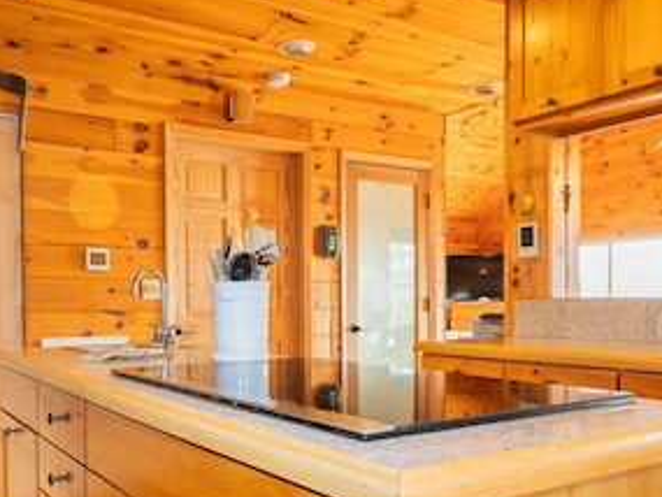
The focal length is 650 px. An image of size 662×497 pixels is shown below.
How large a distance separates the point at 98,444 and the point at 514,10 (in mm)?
2646

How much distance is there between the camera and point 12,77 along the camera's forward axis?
320 cm

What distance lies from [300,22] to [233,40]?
385 mm

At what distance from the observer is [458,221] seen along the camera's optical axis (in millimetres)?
6941

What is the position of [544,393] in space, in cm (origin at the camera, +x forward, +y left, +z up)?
(109, -33, -24)

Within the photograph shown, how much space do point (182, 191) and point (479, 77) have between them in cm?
199

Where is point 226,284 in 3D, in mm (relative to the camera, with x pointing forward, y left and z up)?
(1574, 264, -91)

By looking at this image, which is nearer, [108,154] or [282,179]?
[108,154]

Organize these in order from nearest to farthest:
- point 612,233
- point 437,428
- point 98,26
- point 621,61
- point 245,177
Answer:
1. point 437,428
2. point 621,61
3. point 98,26
4. point 245,177
5. point 612,233

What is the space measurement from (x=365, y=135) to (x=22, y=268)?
2.53 metres

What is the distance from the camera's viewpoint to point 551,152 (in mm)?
3060

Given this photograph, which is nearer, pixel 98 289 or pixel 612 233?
pixel 98 289

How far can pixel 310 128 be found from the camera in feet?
14.6

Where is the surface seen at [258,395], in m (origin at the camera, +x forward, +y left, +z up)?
(0.98, 0.11, -0.23)

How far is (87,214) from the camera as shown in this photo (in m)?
3.42

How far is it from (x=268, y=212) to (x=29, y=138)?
1595 mm

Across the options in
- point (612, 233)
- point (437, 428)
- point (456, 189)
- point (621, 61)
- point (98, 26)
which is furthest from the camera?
point (456, 189)

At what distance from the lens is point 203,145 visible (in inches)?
157

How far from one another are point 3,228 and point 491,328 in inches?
106

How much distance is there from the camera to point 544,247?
9.85ft

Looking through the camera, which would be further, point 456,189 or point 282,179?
point 456,189

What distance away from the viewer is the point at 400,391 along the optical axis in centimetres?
109

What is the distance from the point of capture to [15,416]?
1765mm
